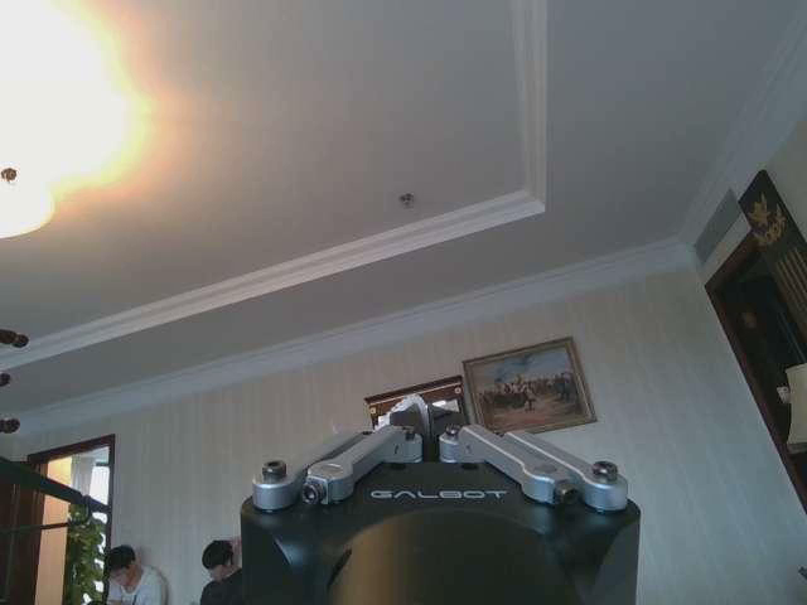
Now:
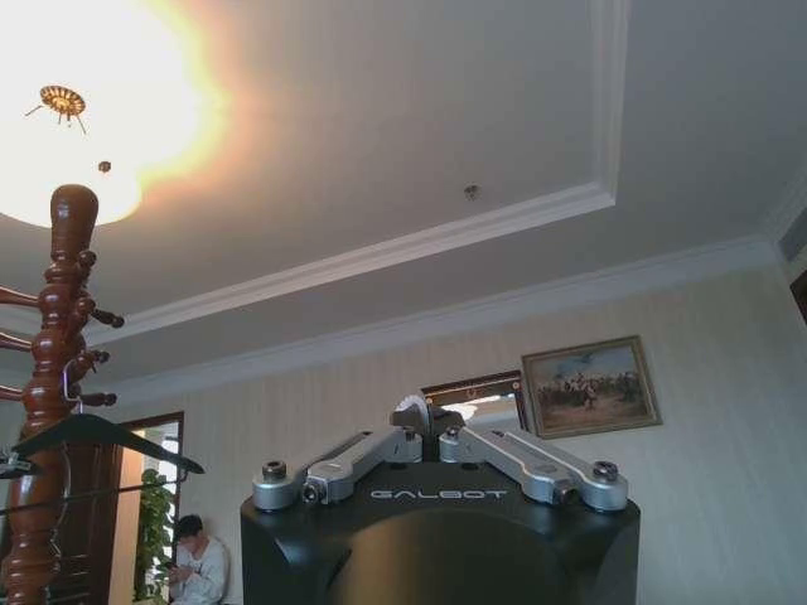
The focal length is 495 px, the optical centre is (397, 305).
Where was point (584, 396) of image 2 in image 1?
[523, 398]
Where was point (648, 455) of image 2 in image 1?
[585, 452]
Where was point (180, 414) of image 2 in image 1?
[111, 437]
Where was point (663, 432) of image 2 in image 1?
[598, 430]
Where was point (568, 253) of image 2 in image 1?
[503, 259]
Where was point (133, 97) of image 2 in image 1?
[42, 101]
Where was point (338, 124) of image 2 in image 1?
[268, 131]
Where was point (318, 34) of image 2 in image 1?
[243, 40]
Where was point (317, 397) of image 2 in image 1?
[258, 412]
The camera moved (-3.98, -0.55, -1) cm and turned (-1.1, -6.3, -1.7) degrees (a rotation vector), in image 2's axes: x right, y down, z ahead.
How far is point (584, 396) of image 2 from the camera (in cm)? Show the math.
Same point in image 1: (523, 398)
Lens distortion: small
Corrected for the turn = (523, 398) rotated by (1.1, 6.3, 1.7) degrees = (579, 396)
Parallax in x = 579 − 584 = -5 px, too small to triangulate
Depth by eye ≈ 338.7 cm
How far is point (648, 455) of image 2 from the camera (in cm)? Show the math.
Same point in image 1: (585, 452)
Lens distortion: small
Corrected for the turn = (585, 452) rotated by (1.1, 6.3, 1.7) degrees = (644, 455)
Parallax in x = 644 − 648 = -4 px, too small to triangulate
Depth by eye ≈ 314.0 cm
